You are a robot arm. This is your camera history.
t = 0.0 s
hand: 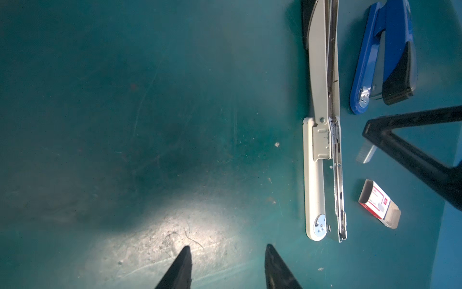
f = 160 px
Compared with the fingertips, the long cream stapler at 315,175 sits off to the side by 11.1 cm right.
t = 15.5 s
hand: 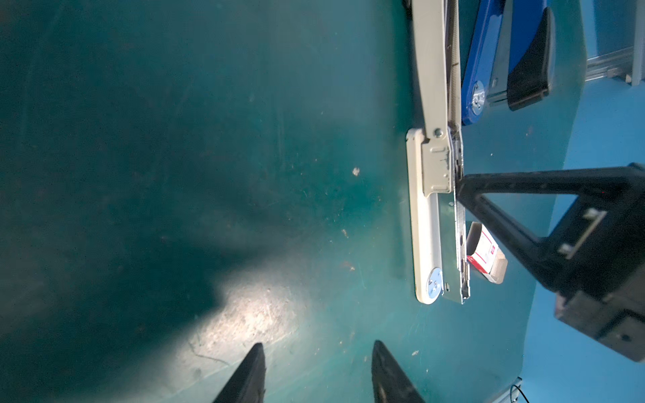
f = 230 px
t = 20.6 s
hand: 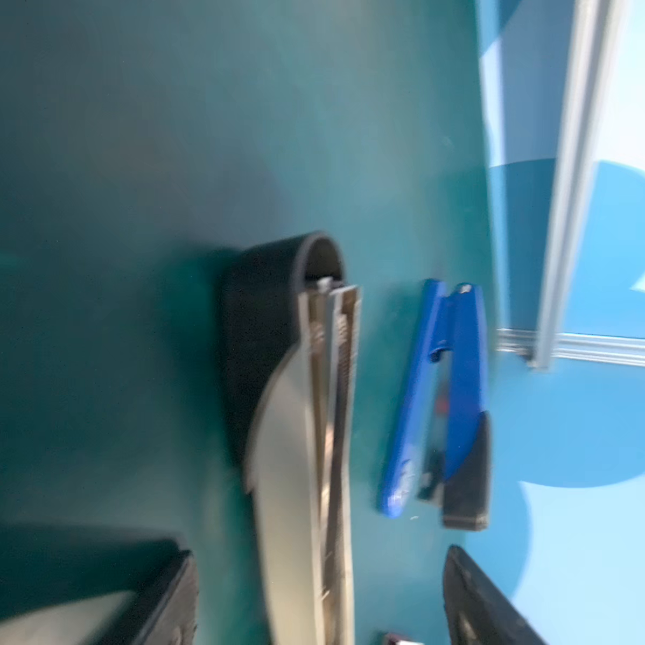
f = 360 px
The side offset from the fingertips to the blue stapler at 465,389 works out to 9.1 cm right.
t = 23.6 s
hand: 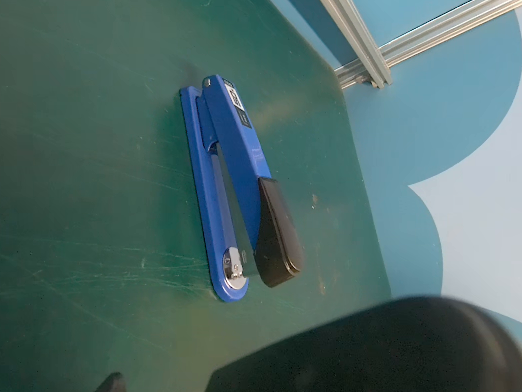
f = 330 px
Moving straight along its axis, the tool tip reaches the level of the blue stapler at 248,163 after 14.4 cm.
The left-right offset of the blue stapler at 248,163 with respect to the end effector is 0.2 cm right.
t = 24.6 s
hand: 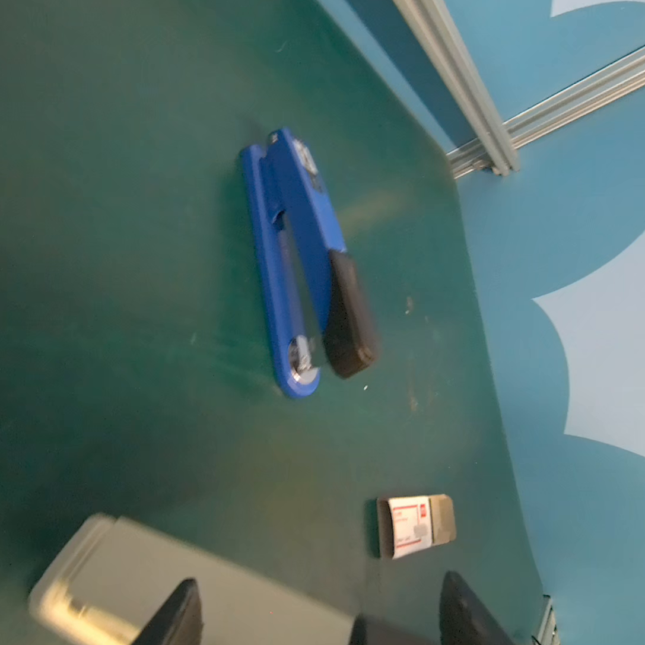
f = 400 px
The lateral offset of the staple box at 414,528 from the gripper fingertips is 7.5 cm right.
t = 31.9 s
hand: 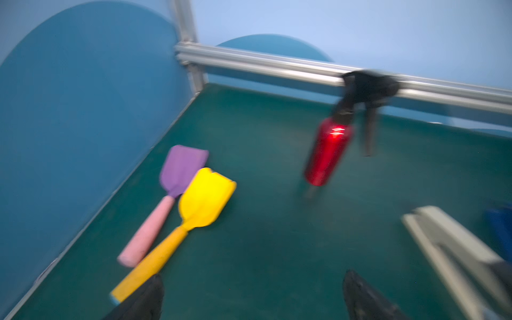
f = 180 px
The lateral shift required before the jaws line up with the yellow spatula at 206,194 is 6.9 cm left.
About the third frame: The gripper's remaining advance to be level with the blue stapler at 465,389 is 12.5 cm.
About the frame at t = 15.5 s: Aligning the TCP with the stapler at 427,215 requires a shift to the right.
